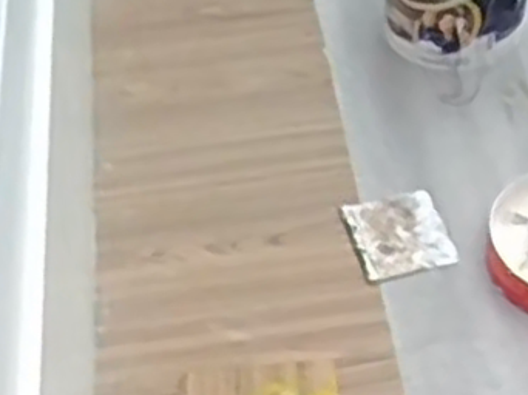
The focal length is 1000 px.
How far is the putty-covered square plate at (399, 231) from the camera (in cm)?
107.1
